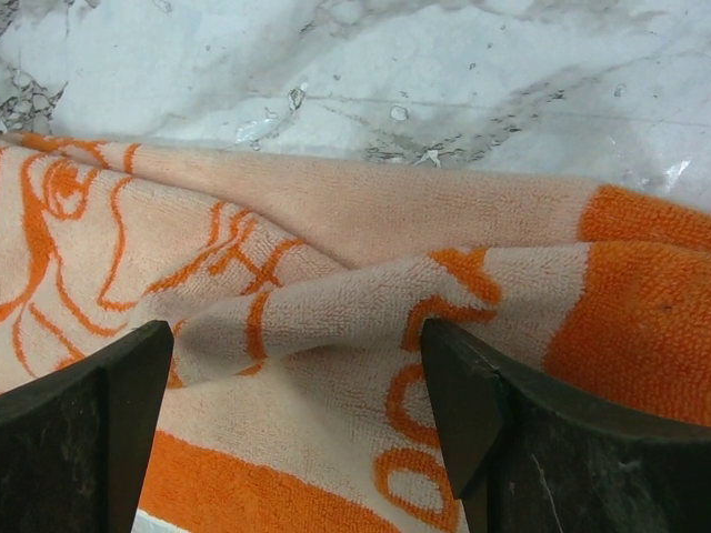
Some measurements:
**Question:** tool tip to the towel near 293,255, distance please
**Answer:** About 2.9 cm.

